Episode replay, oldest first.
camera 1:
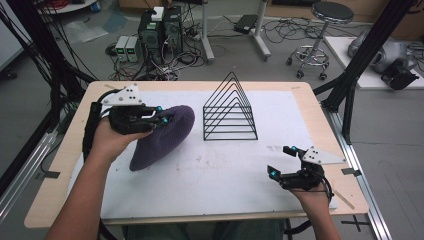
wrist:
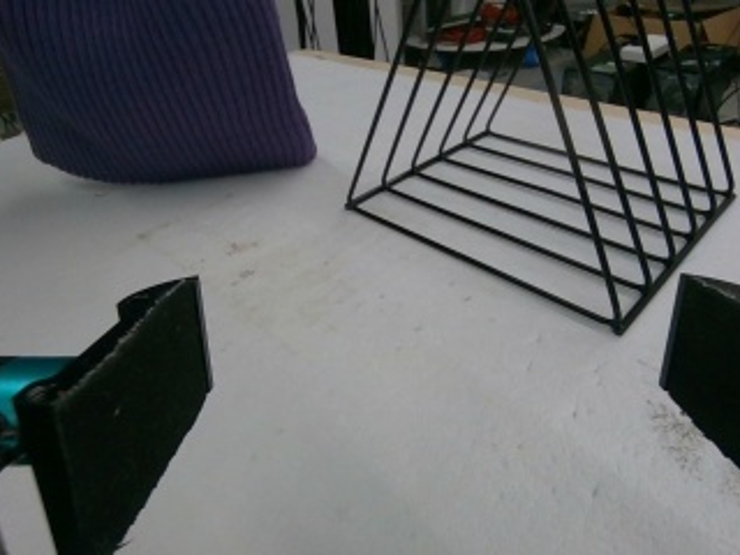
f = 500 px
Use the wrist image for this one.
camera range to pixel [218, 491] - 0.19 m
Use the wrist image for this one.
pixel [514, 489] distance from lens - 0.18 m
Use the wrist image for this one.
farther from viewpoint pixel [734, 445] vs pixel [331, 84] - pixel [331, 84]
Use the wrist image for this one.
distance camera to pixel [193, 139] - 0.37 m
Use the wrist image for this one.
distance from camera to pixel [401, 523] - 0.17 m
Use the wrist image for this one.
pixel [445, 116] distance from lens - 0.47 m
